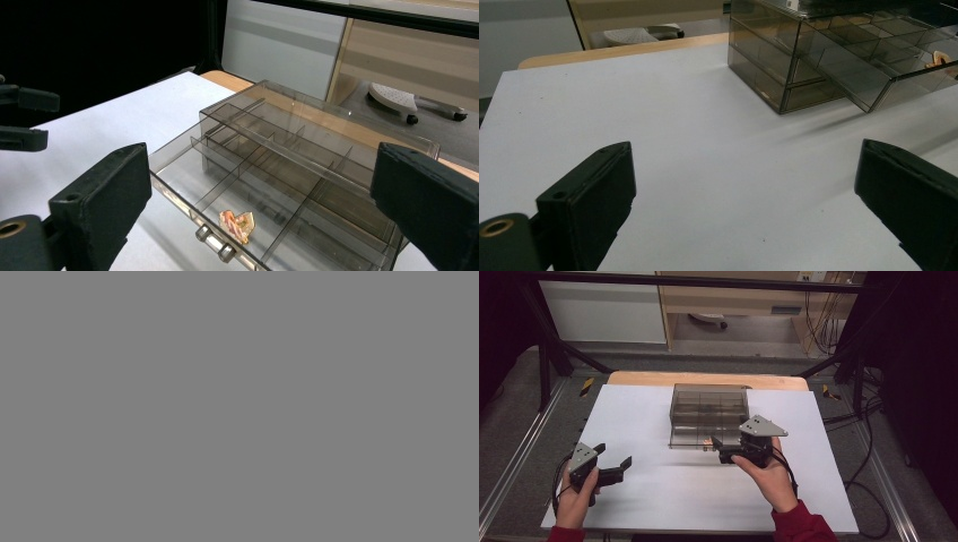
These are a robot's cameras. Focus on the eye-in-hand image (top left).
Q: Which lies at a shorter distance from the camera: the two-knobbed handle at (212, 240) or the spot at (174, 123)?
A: the two-knobbed handle at (212, 240)
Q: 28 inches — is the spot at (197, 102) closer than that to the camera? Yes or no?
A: yes
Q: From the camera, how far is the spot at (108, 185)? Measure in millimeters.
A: roughly 66 millimeters
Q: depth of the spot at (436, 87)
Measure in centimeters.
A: roughly 117 centimeters
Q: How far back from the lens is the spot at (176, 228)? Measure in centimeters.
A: roughly 28 centimeters
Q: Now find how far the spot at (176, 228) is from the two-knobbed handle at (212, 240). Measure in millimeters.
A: roughly 107 millimeters
